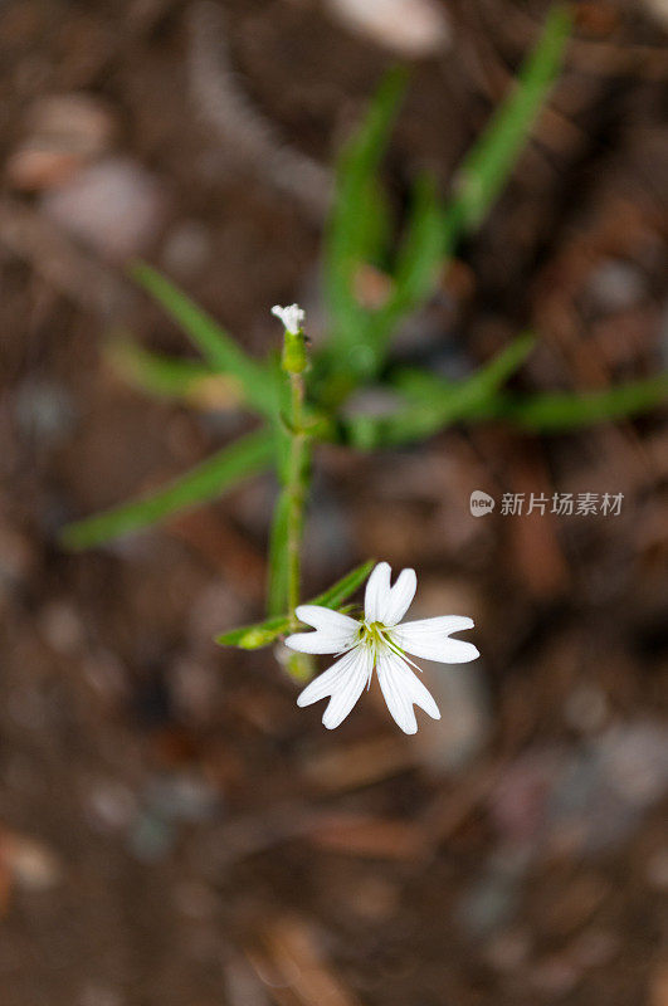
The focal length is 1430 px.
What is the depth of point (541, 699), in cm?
23.4
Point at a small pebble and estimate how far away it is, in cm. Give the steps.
Position in the image: (110, 208)
Endpoints: (42, 203), (164, 211)
Apparent size = sqrt((164 - 42)^2 + (211 - 203)^2) = 122 px
Actual size: about 2.0 cm
Distance from the camera = focal length * actual size / apparent size = 1430 * 2.0 / 122 = 23.4 cm
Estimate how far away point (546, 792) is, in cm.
23.8
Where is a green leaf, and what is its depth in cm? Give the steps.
Position in the image: (357, 223)
Endpoints: (335, 366), (390, 72)
Apparent size = sqrt((390 - 335)^2 + (366 - 72)^2) = 299 px
Actual size: about 4.2 cm
Distance from the camera = focal length * actual size / apparent size = 1430 * 4.2 / 299 = 20.1 cm
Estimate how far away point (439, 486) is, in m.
0.229
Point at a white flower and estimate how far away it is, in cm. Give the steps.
Position in the image: (379, 650)
Endpoints: (301, 693), (472, 625)
Apparent size = sqrt((472 - 301)^2 + (693 - 625)^2) = 184 px
Actual size: about 1.9 cm
Distance from the camera = focal length * actual size / apparent size = 1430 * 1.9 / 184 = 14.8 cm
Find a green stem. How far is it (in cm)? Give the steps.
Position in the image: (297, 489)
Endpoints: (292, 628), (297, 374)
Apparent size = sqrt((297 - 292)^2 + (628 - 374)^2) = 254 px
Actual size: about 2.9 cm
Distance from the camera = focal length * actual size / apparent size = 1430 * 2.9 / 254 = 16.3 cm
